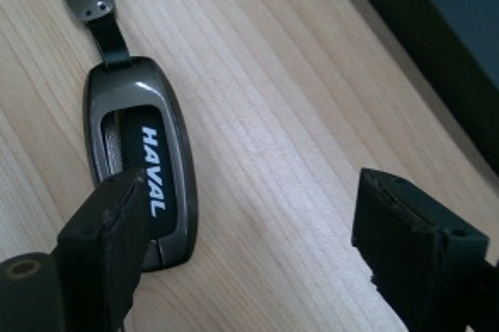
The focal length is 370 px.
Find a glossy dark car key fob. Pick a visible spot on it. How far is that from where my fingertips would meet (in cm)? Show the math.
Where the fingertips would meet: at (248, 194), depth ~ 11.2 cm
Glossy dark car key fob: at (135, 131), depth ~ 15.2 cm
Ahead = object depth - fingertip depth = 15.2 - 11.2 = 4.0 cm
Right of the fingertips ~ -4.3 cm
Down from the fingertips ~ -2.4 cm
Straight-line distance = sqrt(ahead**2 + right**2 + down**2) = sqrt(4.0**2 + (-4.3)**2 + (-2.4)**2) = 6.3 cm
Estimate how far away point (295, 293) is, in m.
0.16
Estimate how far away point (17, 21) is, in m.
0.17
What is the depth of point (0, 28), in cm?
16.8
